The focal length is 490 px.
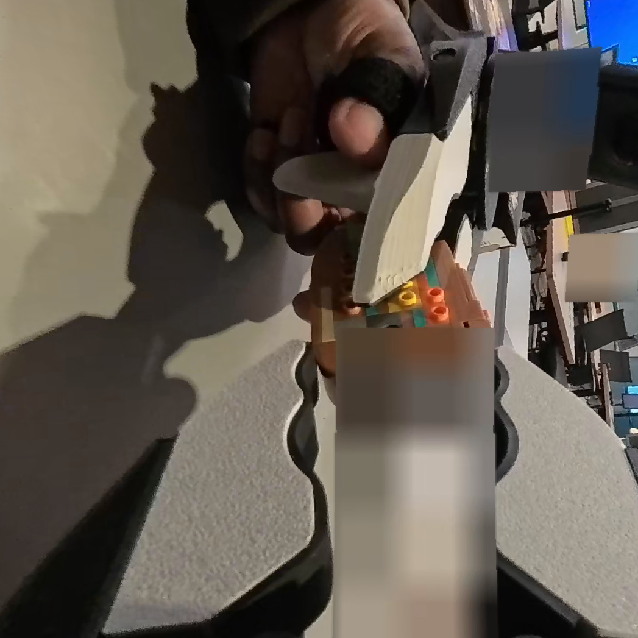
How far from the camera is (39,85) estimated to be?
7.45 inches

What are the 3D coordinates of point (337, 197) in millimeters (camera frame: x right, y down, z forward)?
(8, -36, 161)

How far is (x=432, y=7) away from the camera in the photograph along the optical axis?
0.404m

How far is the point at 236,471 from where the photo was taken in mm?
86

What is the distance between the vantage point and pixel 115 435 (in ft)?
0.596

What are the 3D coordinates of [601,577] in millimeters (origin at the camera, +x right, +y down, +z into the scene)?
(40, 36, 59)

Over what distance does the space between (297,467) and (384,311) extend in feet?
0.218

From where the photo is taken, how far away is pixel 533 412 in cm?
9.3

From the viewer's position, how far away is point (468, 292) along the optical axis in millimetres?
142

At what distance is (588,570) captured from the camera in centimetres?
6.0

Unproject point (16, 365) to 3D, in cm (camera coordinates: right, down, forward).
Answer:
(-8.7, 1.7, 16.3)

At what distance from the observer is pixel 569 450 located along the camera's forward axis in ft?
0.270

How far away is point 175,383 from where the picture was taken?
206mm
